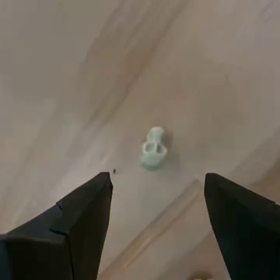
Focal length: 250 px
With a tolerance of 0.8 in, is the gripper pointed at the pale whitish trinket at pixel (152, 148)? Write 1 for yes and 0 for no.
1

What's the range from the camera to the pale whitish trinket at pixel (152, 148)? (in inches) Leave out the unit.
5

